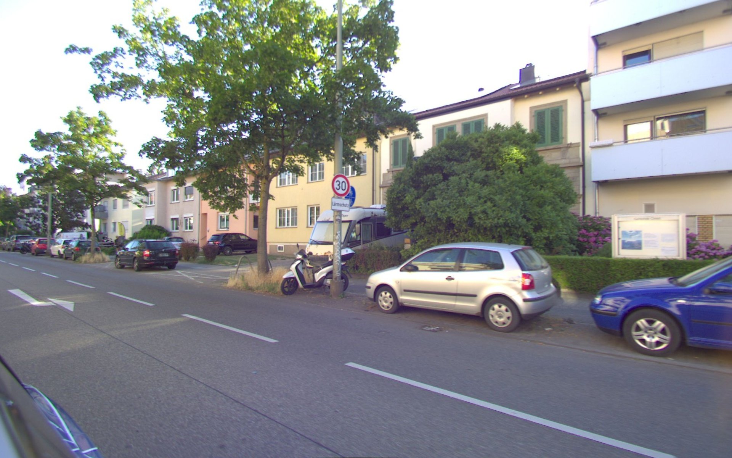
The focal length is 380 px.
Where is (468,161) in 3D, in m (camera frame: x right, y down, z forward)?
(3.42, -2.04, 12.06)

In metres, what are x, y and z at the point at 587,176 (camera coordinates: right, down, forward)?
(9.42, -2.06, 15.80)

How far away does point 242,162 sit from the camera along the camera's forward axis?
1280 cm

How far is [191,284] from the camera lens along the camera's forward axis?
44.0 feet

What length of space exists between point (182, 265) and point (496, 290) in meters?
20.2

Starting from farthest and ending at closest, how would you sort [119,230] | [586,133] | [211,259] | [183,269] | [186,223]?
1. [119,230]
2. [186,223]
3. [211,259]
4. [183,269]
5. [586,133]

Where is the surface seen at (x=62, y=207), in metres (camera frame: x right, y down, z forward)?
(-38.98, -2.64, 49.79)

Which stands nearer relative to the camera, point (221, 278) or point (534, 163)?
point (534, 163)

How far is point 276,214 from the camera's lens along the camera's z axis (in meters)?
29.5

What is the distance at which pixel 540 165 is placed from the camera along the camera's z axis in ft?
39.2

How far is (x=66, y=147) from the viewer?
77.6 ft

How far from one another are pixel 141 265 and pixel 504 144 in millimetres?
15889

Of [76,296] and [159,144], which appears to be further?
[159,144]

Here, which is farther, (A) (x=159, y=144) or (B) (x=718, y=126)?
(B) (x=718, y=126)

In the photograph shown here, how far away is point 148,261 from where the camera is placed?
670 inches

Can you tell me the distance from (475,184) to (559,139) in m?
8.27

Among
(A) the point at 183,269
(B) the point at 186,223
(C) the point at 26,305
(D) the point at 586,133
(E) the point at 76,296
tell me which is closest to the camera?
(C) the point at 26,305

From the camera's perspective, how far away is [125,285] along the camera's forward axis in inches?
499

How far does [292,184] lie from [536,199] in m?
20.8

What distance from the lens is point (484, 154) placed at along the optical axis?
11.6 meters

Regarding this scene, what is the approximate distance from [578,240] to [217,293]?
38.3 feet

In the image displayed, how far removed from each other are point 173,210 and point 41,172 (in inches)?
777

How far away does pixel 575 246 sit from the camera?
1206 centimetres
